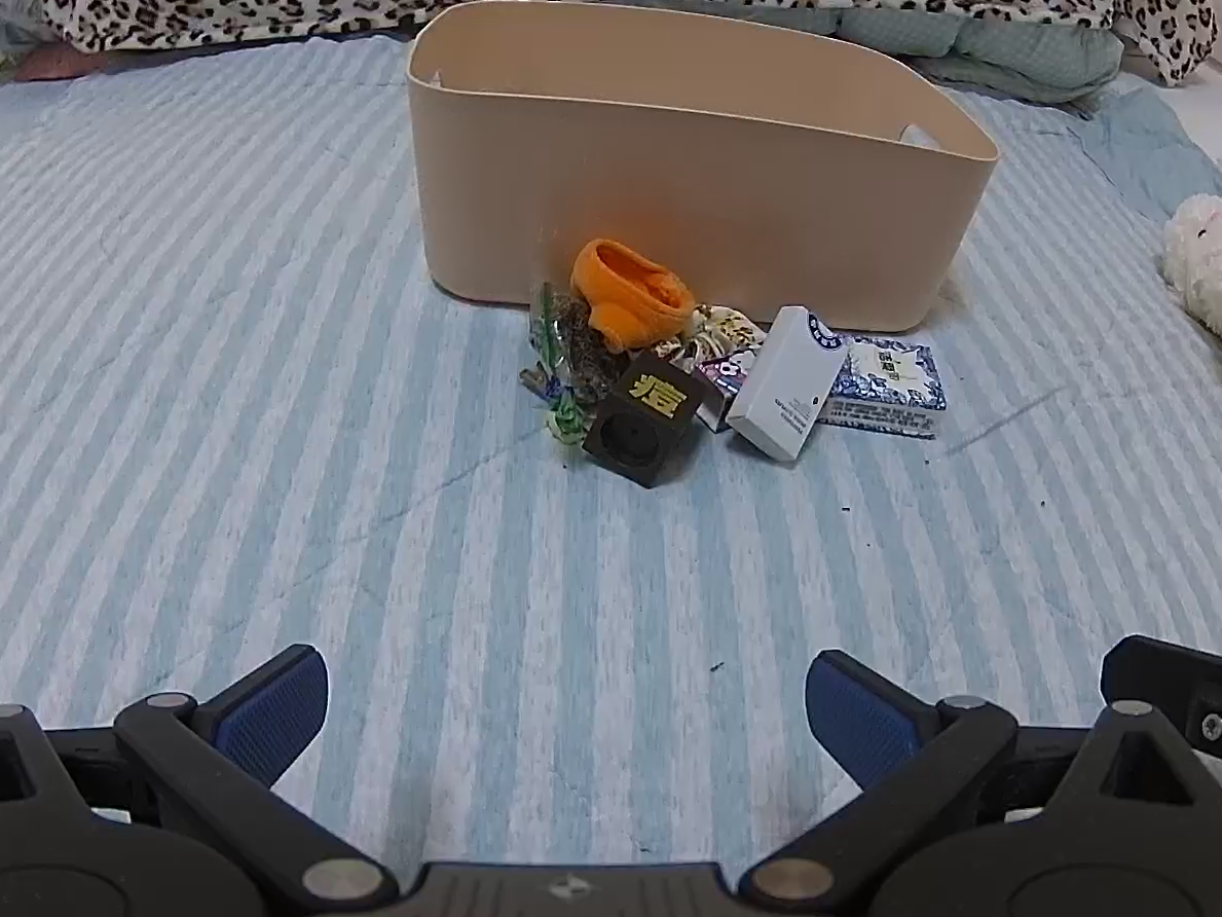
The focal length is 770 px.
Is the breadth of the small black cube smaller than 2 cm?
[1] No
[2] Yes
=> [1]
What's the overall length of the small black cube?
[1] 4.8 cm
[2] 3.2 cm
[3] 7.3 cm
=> [1]
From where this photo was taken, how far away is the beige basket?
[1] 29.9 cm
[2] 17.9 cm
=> [1]
